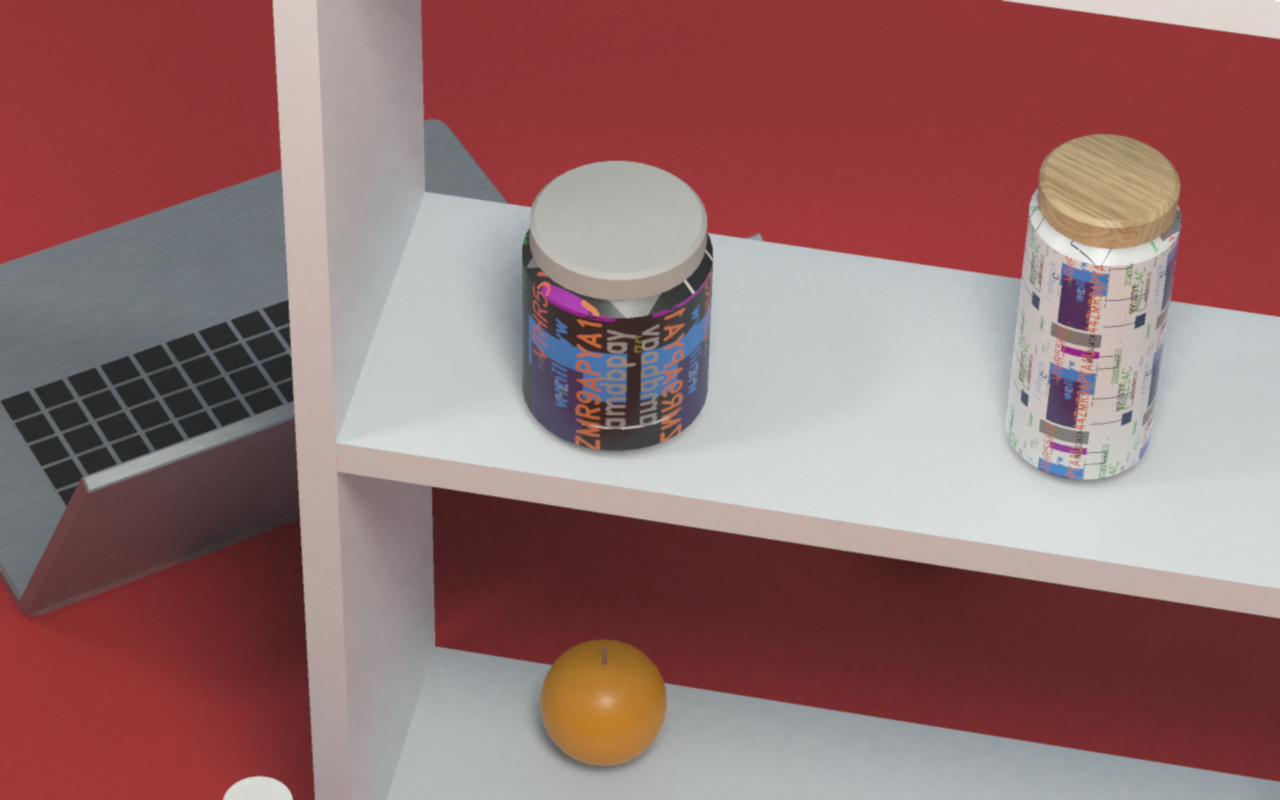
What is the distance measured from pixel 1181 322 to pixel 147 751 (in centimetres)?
56.8

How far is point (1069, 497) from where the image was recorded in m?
1.781

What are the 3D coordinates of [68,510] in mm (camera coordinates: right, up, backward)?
(-266, -51, -1989)

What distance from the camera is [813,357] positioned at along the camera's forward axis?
1.838m

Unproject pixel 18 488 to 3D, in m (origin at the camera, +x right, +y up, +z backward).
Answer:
(-0.320, -0.046, -2.201)

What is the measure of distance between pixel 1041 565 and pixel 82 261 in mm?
745

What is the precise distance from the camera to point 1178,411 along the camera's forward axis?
1.819 m

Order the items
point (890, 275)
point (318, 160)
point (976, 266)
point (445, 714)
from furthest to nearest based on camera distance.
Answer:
point (976, 266), point (445, 714), point (890, 275), point (318, 160)

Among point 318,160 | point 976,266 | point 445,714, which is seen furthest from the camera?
point 976,266

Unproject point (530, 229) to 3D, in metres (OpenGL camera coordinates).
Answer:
(-0.045, 0.070, -1.746)

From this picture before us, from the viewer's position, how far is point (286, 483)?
6.932ft

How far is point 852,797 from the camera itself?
80.94 inches

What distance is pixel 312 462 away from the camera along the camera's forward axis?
5.926 ft

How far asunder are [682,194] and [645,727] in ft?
1.212

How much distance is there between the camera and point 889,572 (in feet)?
7.173

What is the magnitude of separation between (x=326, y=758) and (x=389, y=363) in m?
0.212

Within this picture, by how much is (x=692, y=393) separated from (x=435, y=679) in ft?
1.209

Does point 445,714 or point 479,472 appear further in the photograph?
point 445,714

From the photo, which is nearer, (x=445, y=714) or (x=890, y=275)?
(x=890, y=275)

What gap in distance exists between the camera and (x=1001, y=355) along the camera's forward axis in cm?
184.1

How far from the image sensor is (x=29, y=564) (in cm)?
216.3

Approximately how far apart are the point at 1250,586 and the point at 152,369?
729 mm
